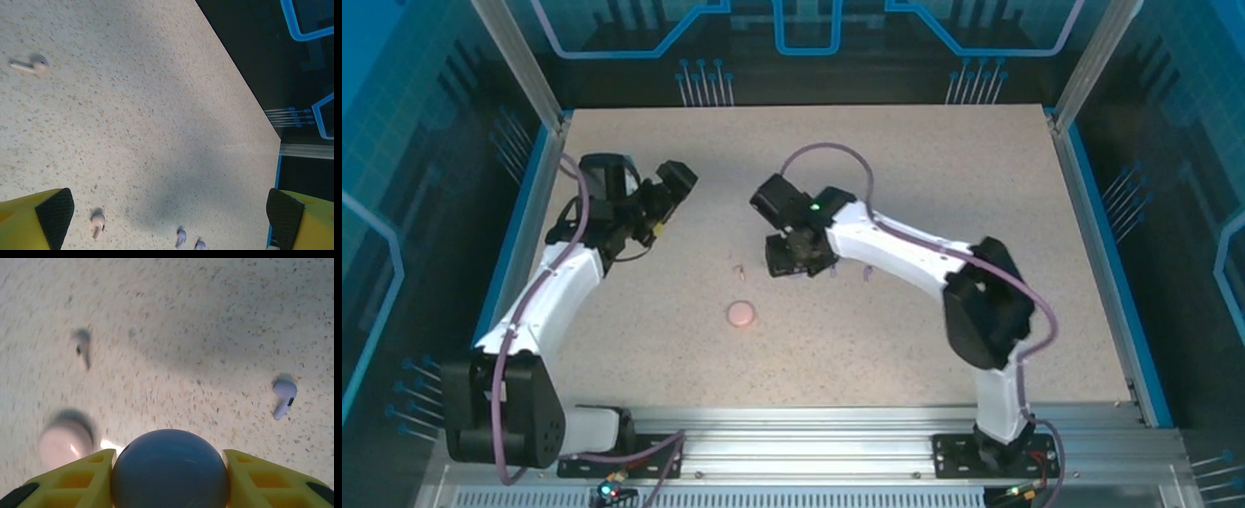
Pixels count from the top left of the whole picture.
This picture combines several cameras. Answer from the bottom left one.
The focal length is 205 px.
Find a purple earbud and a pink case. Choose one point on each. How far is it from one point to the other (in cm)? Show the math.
Purple earbud: at (284, 397), depth ≈ 16.0 cm
Pink case: at (65, 442), depth ≈ 17.8 cm
Gap across the image ≈ 18.6 cm
Depth gap = 17.8 − 16.0 = 1.8 cm
Distance = √(gap across the image² + depth gap²) = √(18.6² + 1.8²) = 18.7 cm
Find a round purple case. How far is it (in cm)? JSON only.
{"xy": [169, 467], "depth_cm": 7.6}
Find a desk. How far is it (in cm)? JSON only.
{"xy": [209, 310], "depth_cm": 16.8}
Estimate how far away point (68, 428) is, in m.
0.179
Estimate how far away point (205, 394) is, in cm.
17.7
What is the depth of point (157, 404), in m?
0.183
